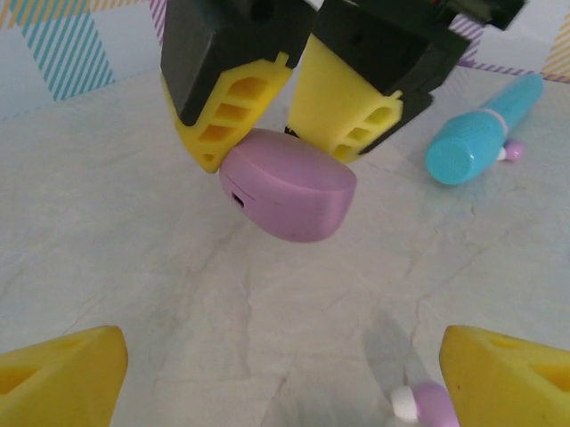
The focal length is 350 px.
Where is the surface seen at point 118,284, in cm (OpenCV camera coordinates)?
(-9.4, 4.1, 20.3)

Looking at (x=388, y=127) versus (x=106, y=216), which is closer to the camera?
(x=388, y=127)

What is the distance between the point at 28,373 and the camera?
0.07 meters

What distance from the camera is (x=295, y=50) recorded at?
9.6 centimetres

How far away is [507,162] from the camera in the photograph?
0.940 ft

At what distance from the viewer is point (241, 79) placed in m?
0.11

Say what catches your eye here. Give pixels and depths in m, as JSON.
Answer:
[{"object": "charging case", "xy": [287, 189], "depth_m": 0.112}, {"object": "teal wand", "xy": [481, 133], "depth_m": 0.240}]

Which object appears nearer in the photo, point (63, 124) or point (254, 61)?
point (254, 61)

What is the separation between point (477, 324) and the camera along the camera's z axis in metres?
0.17

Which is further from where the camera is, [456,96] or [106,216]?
[456,96]

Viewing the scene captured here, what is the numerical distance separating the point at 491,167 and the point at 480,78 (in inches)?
8.60

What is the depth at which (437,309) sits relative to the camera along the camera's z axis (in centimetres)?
18.2

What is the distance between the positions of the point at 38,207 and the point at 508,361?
0.30 meters

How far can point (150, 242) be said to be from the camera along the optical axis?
0.23m

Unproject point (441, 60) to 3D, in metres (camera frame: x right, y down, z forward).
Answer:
(0.051, -0.049, 0.111)

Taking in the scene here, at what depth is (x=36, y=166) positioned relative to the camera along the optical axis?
0.31 meters

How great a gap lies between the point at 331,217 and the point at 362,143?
0.150 feet

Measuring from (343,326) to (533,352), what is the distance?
0.366 ft
